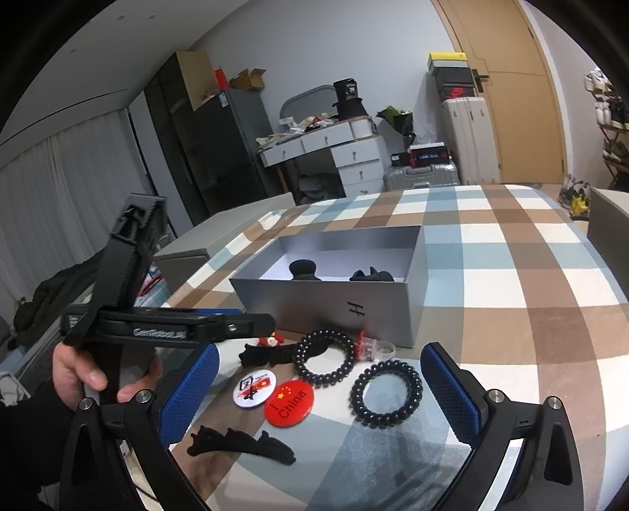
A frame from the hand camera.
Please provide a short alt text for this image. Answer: Handheld gripper facing hair accessories, round badges and an open box on a checked tablecloth.
What's the z-distance of the red badge located at 289,403 from the camera? Give it in millimeters. Answer in JSON. Answer: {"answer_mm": 161}
Distance from the point at 358,152 to the red badge located at 289,403? Give it in millimeters. Answer in JSON. Answer: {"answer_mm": 1712}
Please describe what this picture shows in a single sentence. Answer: A hand holds a black gripper with blue-padded jaws over a checked tablecloth bearing small accessories and an open grey box, with a desk, a cabinet, suitcases and a door in the room behind.
Tell me the distance between the point at 152,366 and the point at 431,227. Give it in millimeters. Answer in JSON. Answer: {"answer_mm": 389}
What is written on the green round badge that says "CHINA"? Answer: The badge reading "CHINA" is red, not green.
please estimate depth for the point at 409,125
Give it in millimeters. Answer in JSON. Answer: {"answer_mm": 1518}
